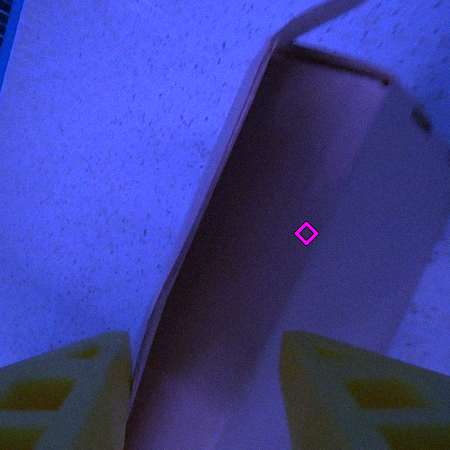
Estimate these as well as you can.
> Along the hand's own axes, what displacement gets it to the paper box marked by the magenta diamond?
24 millimeters right, then 20 millimeters up, then 17 millimeters forward
